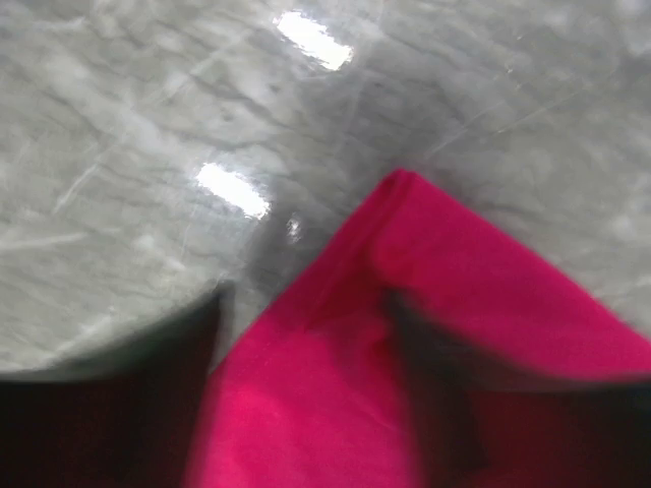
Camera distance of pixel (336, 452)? Estimated at 19.3 cm.
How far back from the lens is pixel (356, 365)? It's roughly 17.0 cm from the lens.
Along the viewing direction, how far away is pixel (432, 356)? Close to 8.2 cm.
